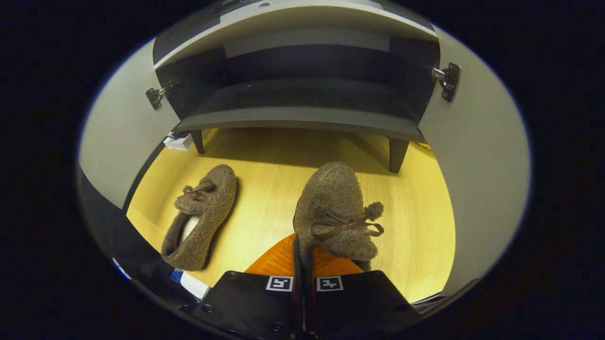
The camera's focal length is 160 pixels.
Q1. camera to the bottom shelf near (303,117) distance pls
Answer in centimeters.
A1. about 20.8cm

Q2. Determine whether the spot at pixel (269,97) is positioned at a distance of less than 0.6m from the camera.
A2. yes

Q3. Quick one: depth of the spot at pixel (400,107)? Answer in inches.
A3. about 8.3in

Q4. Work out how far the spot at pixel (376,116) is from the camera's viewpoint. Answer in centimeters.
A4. about 20.0cm

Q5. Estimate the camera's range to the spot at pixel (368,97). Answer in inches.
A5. about 9.3in

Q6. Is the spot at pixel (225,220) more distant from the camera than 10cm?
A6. yes

